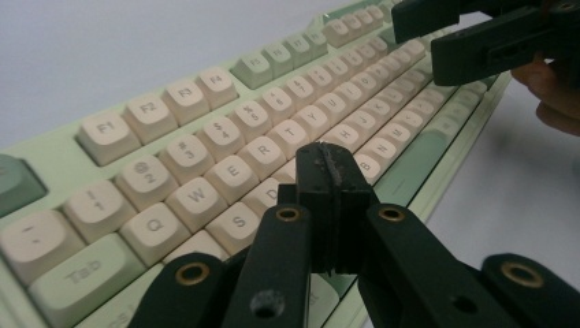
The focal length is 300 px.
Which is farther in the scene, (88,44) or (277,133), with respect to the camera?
(88,44)

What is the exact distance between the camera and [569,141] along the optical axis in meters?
0.250

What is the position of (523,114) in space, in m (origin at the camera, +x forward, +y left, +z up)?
(0.260, -0.208, 0.044)

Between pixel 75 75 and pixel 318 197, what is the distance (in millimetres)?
184

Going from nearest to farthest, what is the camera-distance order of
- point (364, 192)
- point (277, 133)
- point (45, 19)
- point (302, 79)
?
point (364, 192) → point (277, 133) → point (302, 79) → point (45, 19)

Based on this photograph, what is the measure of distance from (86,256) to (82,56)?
0.525ft

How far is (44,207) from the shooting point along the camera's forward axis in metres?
0.100

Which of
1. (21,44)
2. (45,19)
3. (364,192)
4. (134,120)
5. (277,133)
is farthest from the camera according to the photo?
(45,19)

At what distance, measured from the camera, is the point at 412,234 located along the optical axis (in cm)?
6.2

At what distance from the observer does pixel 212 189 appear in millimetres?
115

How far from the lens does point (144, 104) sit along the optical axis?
0.411 feet

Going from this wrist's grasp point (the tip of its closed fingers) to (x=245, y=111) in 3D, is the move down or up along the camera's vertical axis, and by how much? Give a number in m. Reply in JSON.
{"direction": "up", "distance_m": 0.031}

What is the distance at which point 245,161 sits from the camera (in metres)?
0.130

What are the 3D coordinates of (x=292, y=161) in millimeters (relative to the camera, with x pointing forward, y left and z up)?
(136, -2, 1)

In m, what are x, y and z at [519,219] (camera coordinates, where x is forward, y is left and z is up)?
(0.182, -0.143, -0.035)

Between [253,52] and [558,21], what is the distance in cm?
13.7

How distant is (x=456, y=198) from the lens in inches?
7.12

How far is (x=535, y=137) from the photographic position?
0.242m

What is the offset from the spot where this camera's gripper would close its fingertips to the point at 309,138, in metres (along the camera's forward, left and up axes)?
(0.039, 0.000, 0.019)

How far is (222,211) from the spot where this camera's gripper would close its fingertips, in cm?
3.8

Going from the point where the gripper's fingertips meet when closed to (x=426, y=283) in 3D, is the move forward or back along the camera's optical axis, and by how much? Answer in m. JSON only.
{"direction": "back", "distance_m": 0.063}

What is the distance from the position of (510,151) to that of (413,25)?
0.128 metres

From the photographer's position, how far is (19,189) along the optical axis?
9.6cm

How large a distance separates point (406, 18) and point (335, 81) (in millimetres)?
56

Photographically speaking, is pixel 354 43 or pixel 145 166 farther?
pixel 354 43

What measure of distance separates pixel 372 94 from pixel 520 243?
0.123 metres
